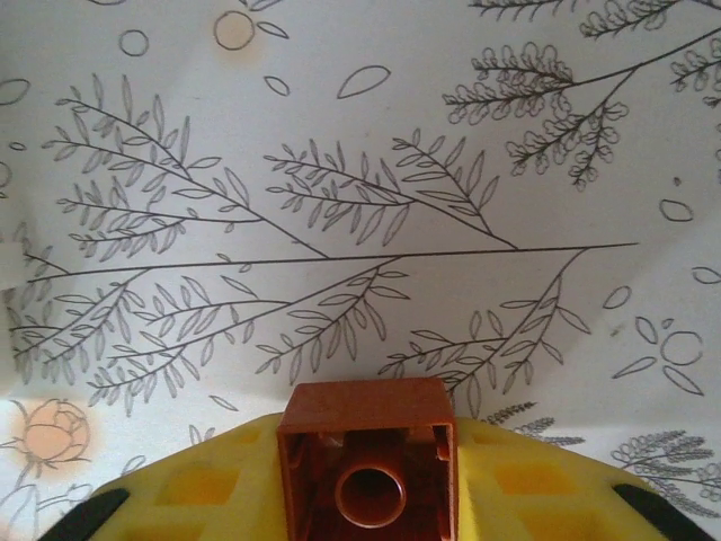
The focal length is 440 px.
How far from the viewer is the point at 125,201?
0.326 ft

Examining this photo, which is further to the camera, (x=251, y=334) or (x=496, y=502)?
(x=251, y=334)

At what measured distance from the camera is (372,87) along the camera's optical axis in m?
0.091

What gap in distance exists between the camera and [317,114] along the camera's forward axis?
0.093 m

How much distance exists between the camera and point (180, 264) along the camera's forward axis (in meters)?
0.101

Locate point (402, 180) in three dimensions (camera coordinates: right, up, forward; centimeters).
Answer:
(0.8, 1.9, 9.3)

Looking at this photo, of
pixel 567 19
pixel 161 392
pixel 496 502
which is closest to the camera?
pixel 496 502

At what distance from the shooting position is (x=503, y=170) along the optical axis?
0.091m

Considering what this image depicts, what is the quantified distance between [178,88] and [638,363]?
0.380ft

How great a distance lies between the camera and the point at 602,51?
85 millimetres

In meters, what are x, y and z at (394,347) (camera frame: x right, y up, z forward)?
(0.007, -0.017, 0.099)

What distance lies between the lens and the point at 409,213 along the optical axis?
3.70 inches

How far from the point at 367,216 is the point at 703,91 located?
0.070m

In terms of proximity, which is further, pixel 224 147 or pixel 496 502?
pixel 224 147

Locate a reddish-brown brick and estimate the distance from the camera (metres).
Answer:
(366, 462), 0.081 metres

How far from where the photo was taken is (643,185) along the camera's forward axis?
0.089 m

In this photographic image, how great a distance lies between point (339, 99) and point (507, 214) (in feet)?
0.140

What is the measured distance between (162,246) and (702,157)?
0.379 feet
